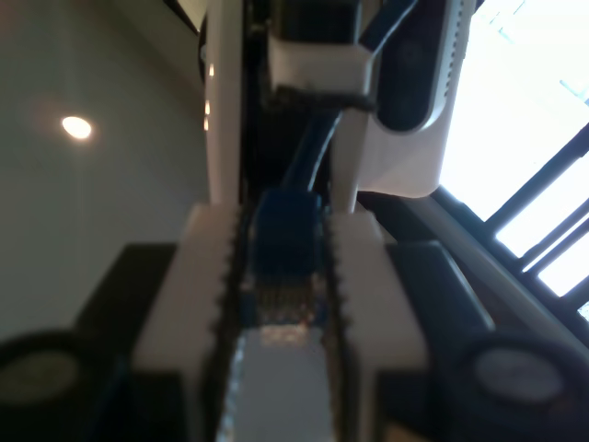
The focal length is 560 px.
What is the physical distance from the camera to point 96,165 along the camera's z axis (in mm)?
2547

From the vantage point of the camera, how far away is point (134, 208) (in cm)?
265.0

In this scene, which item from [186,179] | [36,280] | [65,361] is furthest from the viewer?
[186,179]

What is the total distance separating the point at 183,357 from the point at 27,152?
2531 mm

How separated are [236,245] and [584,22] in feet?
8.752

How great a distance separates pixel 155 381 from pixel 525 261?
8.980 ft

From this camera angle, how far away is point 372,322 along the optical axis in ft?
0.262

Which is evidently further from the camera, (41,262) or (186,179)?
(186,179)

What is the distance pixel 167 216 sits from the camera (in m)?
2.765

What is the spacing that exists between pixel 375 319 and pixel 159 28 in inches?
119.80

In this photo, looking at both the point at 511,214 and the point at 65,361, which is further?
the point at 511,214

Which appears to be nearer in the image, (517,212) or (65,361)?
(65,361)

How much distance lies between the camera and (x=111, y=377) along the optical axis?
0.216 feet

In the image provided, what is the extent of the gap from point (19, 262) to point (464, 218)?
196.9cm

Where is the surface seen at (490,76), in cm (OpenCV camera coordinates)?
(90.2, -67.1, 256.4)

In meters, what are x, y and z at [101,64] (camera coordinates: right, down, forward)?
(-0.896, -0.750, 2.654)

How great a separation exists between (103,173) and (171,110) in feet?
1.745

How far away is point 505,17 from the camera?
8.207ft

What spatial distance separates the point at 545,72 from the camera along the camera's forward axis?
2436 millimetres

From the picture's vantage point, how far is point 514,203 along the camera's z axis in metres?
2.568

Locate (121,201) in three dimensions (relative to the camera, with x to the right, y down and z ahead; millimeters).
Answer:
(-790, -109, 2607)

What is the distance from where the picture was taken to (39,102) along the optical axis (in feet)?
7.905

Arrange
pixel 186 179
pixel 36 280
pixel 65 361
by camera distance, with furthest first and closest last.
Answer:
pixel 186 179 > pixel 36 280 > pixel 65 361
